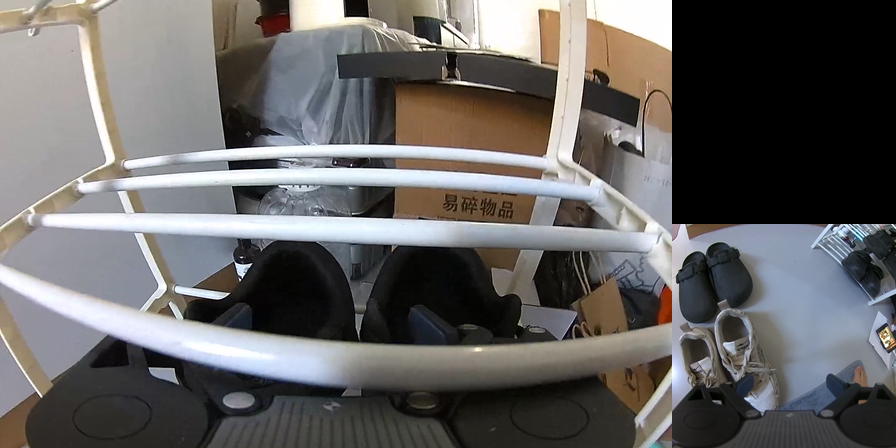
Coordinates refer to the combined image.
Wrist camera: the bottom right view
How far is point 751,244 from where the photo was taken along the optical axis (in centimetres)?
41.7

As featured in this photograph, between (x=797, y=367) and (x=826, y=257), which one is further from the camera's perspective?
(x=826, y=257)

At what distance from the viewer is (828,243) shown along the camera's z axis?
0.56 m

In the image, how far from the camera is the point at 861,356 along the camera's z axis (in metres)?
0.48

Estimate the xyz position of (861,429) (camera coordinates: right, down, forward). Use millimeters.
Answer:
(37, 44, 40)

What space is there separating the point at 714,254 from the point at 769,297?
0.750ft

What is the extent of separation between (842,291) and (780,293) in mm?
296

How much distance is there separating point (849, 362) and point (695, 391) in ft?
1.66

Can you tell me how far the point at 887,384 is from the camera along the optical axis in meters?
0.53

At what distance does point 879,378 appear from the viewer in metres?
0.50

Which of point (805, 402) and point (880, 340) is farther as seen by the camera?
point (880, 340)

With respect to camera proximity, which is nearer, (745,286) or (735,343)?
(735,343)

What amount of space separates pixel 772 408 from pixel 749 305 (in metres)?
0.30

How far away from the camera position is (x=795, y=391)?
1.207 feet

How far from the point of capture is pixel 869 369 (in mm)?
486

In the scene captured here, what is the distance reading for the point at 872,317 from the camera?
1.807 ft

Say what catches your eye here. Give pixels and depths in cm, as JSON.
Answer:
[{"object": "smooth grey floor", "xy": [799, 301], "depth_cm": 42.7}]

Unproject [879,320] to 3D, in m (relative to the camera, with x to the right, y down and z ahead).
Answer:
(0.541, -0.099, 0.569)
